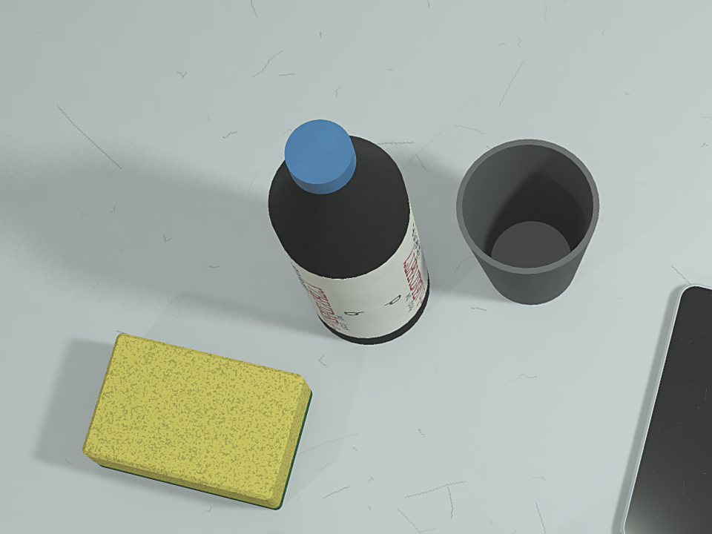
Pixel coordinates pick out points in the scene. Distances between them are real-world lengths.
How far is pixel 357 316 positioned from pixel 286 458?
0.085 m

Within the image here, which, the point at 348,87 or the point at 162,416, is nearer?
the point at 162,416

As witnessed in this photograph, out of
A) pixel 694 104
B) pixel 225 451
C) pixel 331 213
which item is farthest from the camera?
pixel 694 104

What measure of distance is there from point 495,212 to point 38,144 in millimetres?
272

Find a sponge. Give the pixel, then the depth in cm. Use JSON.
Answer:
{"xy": [199, 420], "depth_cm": 90.4}

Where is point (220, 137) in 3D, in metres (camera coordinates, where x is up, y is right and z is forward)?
(0.074, -0.077, 0.988)

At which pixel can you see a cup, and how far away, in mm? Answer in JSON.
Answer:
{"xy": [528, 217], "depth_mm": 944}

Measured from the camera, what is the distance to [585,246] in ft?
2.794

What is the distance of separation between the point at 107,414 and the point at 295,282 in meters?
0.128

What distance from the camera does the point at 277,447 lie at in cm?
89.5

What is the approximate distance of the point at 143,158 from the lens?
0.990 metres

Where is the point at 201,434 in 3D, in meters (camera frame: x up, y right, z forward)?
(-0.087, -0.080, 0.901)

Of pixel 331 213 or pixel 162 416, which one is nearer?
pixel 331 213

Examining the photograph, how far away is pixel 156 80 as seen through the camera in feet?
3.292

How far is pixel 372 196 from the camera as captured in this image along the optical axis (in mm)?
786

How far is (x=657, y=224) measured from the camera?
0.943m

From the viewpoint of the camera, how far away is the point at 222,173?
98.2cm

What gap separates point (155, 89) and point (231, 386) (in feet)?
0.646

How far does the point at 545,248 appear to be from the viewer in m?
0.942
